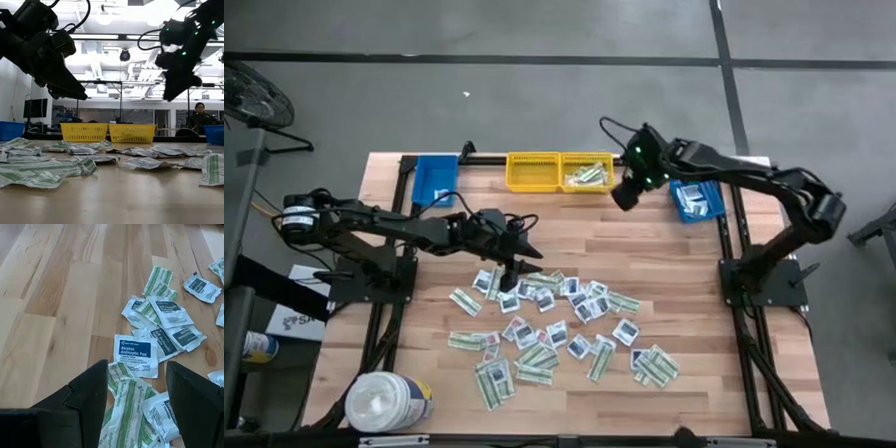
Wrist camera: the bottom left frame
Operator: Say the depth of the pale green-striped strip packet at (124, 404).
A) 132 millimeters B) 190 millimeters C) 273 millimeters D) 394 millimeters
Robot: B
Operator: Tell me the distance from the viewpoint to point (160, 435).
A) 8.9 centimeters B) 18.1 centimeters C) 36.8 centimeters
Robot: B
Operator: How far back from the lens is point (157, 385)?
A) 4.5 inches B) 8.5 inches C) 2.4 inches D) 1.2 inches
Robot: B
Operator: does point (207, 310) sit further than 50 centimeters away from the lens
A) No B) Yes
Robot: A
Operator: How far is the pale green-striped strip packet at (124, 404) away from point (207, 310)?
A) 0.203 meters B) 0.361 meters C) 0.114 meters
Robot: A
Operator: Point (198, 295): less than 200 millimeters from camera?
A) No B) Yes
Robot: A
